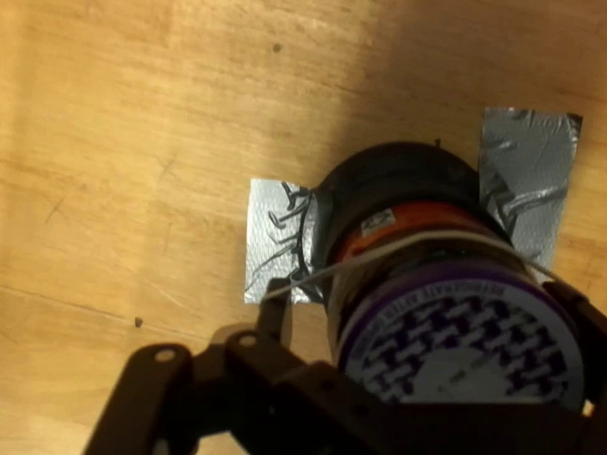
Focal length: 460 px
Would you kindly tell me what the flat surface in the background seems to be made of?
Wood

ok so the spot at pixel (x=394, y=139) and the spot at pixel (x=227, y=436), which one is further away from the camera in this shot
The spot at pixel (x=227, y=436)

For the spot at pixel (x=351, y=265) and the jar located at (x=456, y=316), how much farther from the camera is the first?
39 millimetres

At what distance from the camera does the spot at pixel (x=154, y=323) appear?
273 millimetres

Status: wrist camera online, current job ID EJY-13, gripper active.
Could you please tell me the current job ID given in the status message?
EJY-13

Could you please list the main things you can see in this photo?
Jar, black round holder, tape, rubber band, gripper, tabletop

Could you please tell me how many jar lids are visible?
There is one jar lid visible.

